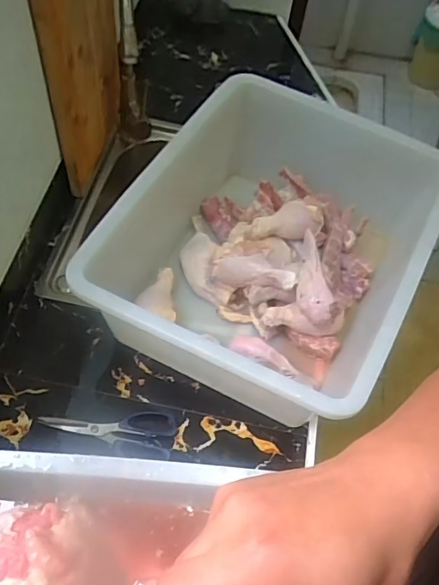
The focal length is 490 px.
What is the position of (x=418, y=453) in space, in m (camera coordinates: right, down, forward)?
(0.093, 0.078, 0.223)

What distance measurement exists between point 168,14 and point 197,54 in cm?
9.6

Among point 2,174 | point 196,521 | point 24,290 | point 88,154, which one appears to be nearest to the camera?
point 196,521

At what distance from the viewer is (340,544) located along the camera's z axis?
176 millimetres

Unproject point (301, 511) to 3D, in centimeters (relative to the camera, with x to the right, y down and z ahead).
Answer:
(3.4, 9.2, 18.8)

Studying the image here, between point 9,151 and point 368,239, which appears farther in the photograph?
point 368,239

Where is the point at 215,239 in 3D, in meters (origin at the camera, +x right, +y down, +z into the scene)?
(-0.011, -0.071, 0.822)

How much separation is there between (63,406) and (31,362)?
0.088 meters

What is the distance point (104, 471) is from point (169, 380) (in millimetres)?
241

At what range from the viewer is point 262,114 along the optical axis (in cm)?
80.7

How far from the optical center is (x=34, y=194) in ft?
2.383

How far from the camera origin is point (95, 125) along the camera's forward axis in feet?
2.874

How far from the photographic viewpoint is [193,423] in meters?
0.633

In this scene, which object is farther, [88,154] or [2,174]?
[88,154]

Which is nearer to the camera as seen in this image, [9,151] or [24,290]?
[9,151]

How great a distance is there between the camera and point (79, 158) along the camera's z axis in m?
0.833

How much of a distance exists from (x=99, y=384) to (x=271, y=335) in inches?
10.19

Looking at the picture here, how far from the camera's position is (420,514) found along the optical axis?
0.203 metres

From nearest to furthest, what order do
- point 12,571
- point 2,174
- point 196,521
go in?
point 12,571 → point 196,521 → point 2,174

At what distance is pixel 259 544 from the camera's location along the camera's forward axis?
17.2 cm

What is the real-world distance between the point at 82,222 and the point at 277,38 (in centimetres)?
67.6

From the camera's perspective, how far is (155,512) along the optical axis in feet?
1.578

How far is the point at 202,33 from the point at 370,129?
21.34 inches
